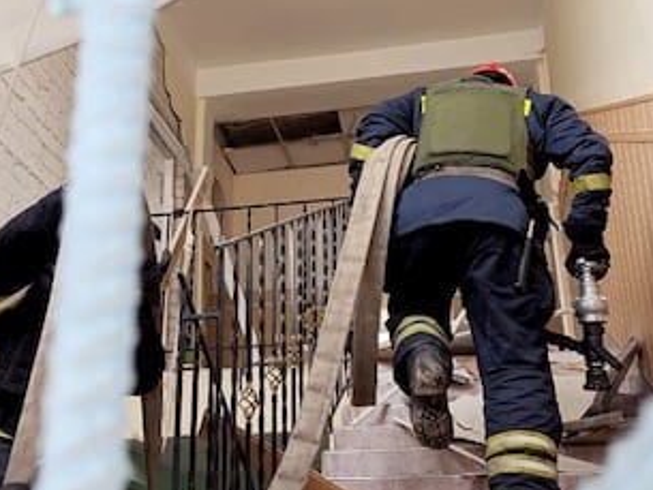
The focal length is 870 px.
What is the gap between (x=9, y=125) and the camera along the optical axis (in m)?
4.96

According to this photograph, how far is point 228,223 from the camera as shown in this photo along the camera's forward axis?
32.6ft

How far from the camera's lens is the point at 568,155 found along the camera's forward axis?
2.88 metres

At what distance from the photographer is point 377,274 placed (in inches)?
80.7

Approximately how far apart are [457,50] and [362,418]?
16.8 feet

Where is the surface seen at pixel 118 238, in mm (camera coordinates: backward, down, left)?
(-490, -4, 119)

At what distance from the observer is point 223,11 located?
7814mm

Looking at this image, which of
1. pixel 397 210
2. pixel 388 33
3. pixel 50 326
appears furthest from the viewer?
pixel 388 33

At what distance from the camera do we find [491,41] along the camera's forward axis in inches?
324

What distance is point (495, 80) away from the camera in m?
3.15

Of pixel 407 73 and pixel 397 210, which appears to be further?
pixel 407 73

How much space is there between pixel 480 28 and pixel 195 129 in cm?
278

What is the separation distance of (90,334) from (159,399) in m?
1.55

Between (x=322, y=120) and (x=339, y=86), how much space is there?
1087 millimetres

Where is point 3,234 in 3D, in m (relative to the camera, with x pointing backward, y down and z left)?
(-2.09, -0.03, 0.80)

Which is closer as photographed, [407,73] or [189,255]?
[189,255]

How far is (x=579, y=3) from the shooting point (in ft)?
19.2

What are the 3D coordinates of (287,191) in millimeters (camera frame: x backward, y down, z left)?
(-10330, -629, 467)

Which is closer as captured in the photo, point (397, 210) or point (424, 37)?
point (397, 210)

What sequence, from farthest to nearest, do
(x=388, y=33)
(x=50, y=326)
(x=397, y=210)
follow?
1. (x=388, y=33)
2. (x=397, y=210)
3. (x=50, y=326)

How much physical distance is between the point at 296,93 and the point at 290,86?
0.38 feet

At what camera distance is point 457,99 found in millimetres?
2868

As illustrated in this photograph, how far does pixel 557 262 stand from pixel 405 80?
2401mm
